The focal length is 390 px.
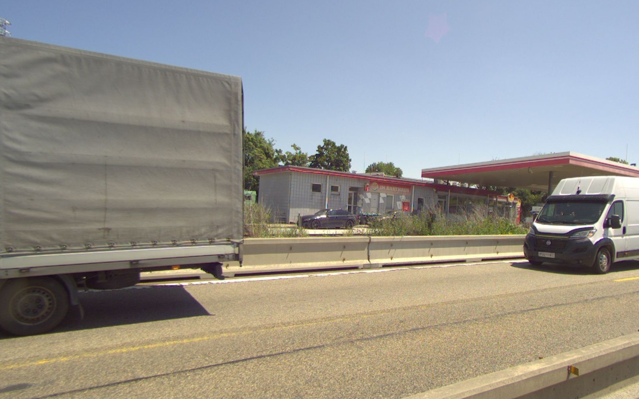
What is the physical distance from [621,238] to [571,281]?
3869mm

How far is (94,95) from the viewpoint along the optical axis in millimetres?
4689

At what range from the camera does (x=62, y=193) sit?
15.0ft

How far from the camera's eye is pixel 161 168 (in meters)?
5.08

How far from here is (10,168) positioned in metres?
4.32

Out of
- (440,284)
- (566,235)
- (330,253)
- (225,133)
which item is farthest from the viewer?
(566,235)

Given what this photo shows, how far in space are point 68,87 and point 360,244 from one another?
7273 mm

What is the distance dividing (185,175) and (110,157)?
882 millimetres

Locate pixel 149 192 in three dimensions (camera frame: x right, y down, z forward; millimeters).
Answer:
(-2157, -87, 5048)

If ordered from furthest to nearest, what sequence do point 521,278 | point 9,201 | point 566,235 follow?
point 566,235 > point 521,278 > point 9,201

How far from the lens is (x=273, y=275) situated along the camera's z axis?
27.6 feet

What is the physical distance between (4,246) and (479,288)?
733 centimetres

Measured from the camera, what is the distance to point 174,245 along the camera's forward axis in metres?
5.15

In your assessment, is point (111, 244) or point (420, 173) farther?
point (420, 173)

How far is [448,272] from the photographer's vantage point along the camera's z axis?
9222mm

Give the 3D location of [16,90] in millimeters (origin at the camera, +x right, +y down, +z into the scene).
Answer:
(-3262, -1125, 4358)

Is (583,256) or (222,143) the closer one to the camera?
(222,143)

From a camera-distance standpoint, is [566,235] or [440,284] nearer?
[440,284]

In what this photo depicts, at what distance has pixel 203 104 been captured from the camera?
5.35 meters

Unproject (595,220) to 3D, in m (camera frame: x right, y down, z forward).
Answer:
(7.67, 0.56, 10.49)

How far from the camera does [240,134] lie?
5.58m

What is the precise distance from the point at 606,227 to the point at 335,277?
25.8ft

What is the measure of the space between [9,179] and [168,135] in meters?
1.71
